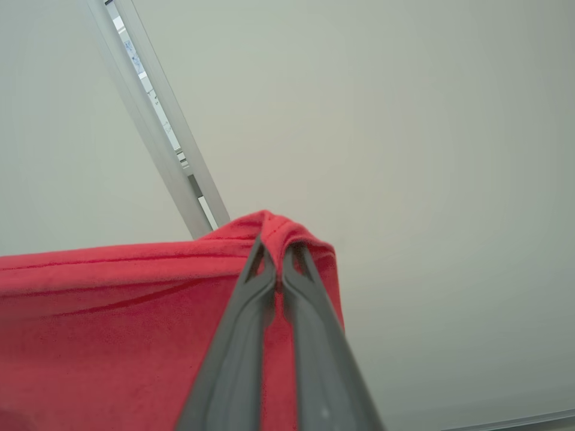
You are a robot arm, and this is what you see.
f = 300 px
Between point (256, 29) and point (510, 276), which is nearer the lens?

Point (256, 29)

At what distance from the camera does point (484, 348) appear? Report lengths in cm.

~54.5 centimetres

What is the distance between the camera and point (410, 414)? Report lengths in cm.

~59.8 centimetres

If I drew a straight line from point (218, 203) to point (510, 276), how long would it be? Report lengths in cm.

~49.7 centimetres

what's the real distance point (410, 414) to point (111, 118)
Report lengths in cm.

~77.2 centimetres

